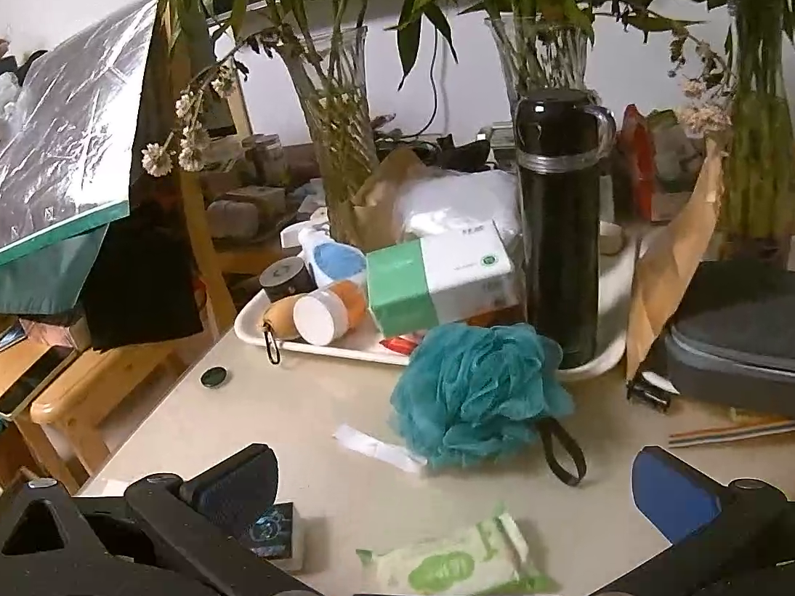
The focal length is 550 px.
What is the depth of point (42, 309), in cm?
61.2
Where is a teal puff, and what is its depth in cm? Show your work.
Location: (477, 392)
Edges: (395, 386), (573, 406)
Size in the image = √((573 - 395)² + (406 - 386)²) = 179 px
Real size ≈ 12.6 cm
Depth = focal length · real size / size in the image = 550 · 12.6 / 179 = 38.7 cm
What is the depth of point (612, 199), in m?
0.786
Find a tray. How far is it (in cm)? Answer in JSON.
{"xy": [326, 349], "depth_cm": 52.2}
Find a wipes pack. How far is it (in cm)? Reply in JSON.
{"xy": [453, 556], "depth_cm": 32.2}
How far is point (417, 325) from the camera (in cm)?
49.0
